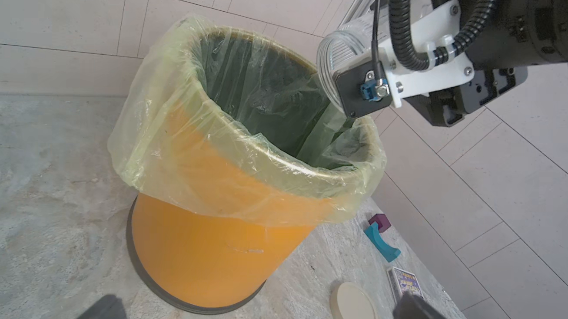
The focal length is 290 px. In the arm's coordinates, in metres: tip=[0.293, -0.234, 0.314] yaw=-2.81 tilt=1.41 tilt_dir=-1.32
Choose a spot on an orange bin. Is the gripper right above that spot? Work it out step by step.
Orange bin: at (218, 244)
Spot straight below the gripper: below the image
Offset right in the image ≈ 0.026 m
Offset up in the image ≈ 0.119 m
Image right, in the arm's axes = (cos(yaw), sin(yaw)) = (cos(-2.81), sin(-2.81)) = (-0.946, -0.326)
Image up, in the arm's axes = (-sin(yaw), cos(yaw)) = (0.326, -0.946)
Move = offset right × image right + offset up × image up = 0.026 × (-0.946, -0.326) + 0.119 × (0.326, -0.946) = (0.014, -0.121) m
Target = tip + move = (0.293, -0.234) + (0.014, -0.121) = (0.307, -0.355) m
Length of the move = √(0.014² + (-0.121)²) = 0.122 m
Lined up (within 0.02 m)? 0.122 ≥ 0.02, so no
